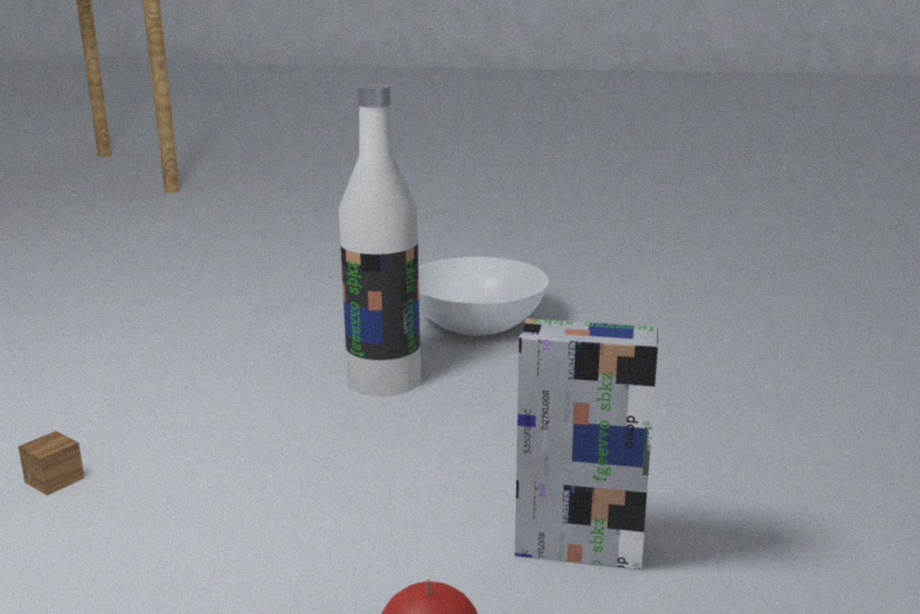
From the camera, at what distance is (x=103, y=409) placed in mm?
957

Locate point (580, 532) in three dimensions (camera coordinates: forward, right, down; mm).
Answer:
(710, 87, 164)

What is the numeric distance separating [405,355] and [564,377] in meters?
0.330

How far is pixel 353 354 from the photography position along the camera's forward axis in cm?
97.6

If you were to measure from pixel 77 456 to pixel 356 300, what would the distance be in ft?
0.943

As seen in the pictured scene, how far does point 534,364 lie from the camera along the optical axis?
670mm

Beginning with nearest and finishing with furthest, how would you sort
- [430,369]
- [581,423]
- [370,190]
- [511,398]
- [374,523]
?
[581,423]
[374,523]
[370,190]
[511,398]
[430,369]

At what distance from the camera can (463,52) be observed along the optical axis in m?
3.319

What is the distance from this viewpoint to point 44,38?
3.522 meters

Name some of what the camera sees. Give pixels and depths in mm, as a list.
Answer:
- box (583,441): 684 mm
- bowl (479,288): 1212 mm

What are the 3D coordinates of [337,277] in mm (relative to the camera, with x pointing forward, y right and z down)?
(1319, -165, -39)

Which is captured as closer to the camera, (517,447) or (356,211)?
(517,447)

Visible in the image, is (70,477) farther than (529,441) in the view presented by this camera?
Yes

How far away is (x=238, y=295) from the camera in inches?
49.50

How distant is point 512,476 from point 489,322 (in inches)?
11.02

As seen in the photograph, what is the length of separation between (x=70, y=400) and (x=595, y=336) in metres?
0.576

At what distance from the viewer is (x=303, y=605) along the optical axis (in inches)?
26.65

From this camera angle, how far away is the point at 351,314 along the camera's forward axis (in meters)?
0.961
